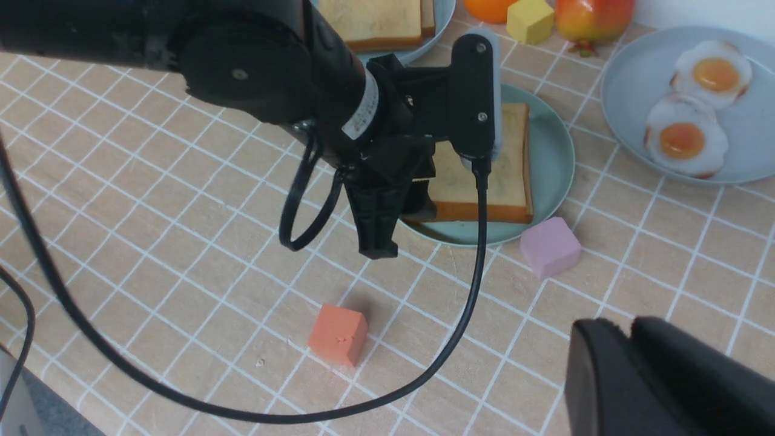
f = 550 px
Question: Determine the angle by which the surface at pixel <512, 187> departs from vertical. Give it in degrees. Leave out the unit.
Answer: 86

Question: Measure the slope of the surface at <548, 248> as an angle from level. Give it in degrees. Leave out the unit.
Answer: 3

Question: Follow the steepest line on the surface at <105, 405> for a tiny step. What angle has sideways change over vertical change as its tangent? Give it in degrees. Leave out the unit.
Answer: 90

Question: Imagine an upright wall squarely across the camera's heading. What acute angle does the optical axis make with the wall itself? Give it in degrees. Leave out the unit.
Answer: 31

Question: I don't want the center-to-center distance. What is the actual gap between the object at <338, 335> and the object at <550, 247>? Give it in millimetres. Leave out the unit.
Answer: 142

